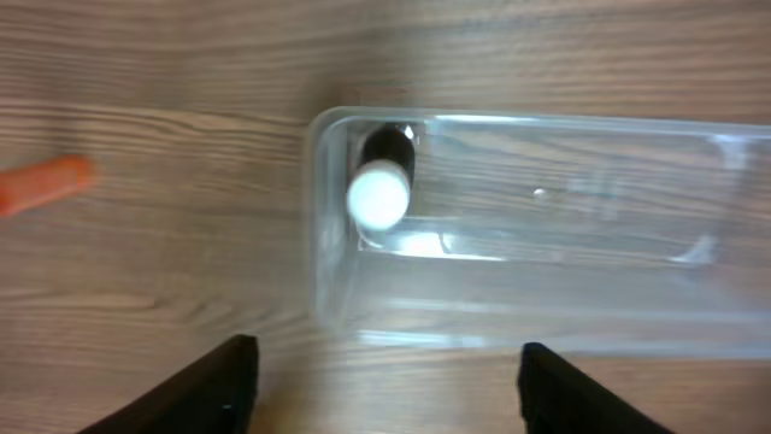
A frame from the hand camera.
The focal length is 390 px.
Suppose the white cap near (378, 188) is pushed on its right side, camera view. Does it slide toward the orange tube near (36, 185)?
yes
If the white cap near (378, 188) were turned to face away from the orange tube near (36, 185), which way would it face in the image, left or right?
right
